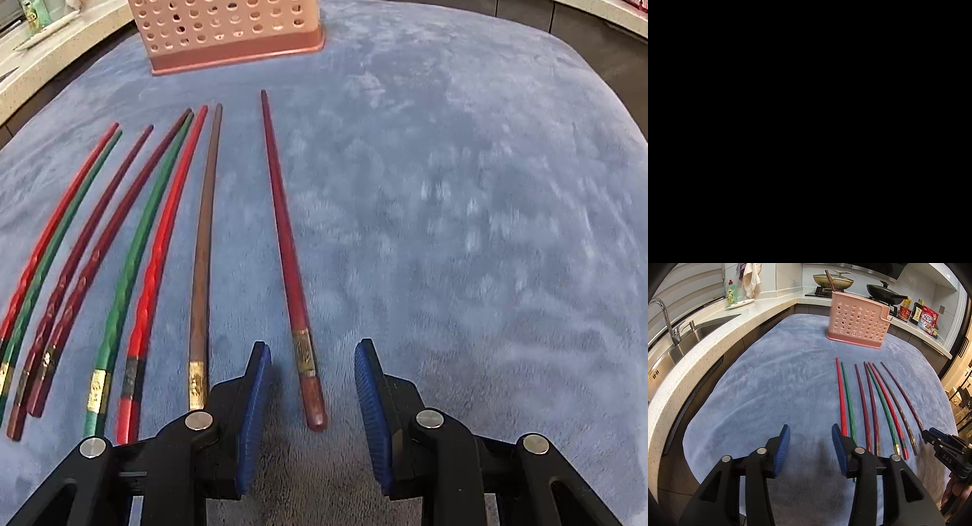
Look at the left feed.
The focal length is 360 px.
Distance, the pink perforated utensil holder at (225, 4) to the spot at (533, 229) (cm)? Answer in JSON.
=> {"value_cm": 30.3}
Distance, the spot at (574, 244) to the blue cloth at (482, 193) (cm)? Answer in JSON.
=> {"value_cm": 5.9}
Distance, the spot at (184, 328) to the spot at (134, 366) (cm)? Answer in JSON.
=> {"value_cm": 2.9}
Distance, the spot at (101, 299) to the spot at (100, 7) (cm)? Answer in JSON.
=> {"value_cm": 82.7}
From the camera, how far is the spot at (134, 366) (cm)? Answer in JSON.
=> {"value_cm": 13.4}
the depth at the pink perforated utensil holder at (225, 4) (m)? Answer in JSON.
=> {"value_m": 0.249}
